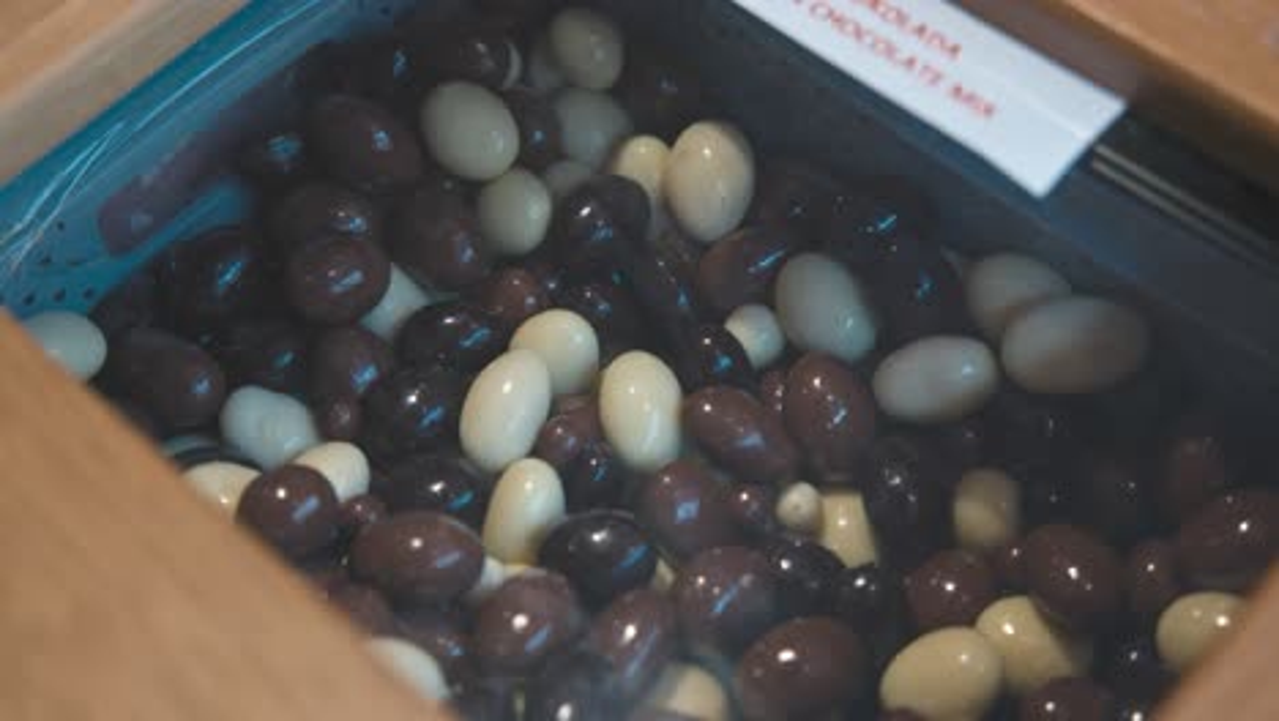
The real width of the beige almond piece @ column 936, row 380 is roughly 0.7 inches.
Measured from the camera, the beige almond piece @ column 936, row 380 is 18.1 inches away.
